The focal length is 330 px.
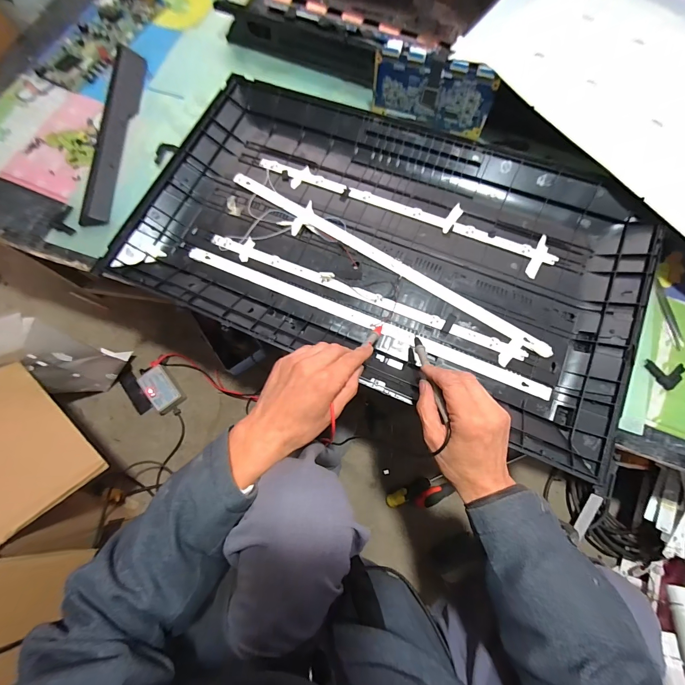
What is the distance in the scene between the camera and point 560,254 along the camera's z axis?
48.5 centimetres

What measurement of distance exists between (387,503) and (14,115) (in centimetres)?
103.1

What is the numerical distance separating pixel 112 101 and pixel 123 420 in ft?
2.061

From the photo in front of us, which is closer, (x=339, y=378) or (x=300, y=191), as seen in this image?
(x=339, y=378)

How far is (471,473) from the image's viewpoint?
32.7 centimetres

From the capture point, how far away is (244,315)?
0.464m

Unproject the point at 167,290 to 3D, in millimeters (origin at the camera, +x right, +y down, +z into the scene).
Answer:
(-250, -74, 472)

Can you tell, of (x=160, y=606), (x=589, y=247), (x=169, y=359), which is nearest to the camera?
(x=160, y=606)

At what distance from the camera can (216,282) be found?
1.640ft

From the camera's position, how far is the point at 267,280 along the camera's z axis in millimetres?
502

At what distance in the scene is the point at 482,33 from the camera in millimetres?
551

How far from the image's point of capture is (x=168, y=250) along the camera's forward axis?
524 mm

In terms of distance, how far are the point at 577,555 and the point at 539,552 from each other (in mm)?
45

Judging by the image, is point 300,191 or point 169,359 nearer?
point 300,191

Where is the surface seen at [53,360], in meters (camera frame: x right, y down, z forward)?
(-0.486, 0.030, 0.554)

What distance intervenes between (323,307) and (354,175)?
0.239 meters

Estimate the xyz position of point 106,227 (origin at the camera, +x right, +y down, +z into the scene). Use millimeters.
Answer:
(-385, -187, 539)

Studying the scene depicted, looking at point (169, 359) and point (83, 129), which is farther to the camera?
point (169, 359)

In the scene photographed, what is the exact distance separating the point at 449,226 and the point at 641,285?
263 mm

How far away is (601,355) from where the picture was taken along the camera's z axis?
43.3 centimetres

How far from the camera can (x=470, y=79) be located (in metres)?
0.505

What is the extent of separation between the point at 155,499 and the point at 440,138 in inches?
24.02

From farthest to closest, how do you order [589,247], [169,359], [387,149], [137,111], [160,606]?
[169,359] → [137,111] → [387,149] → [589,247] → [160,606]
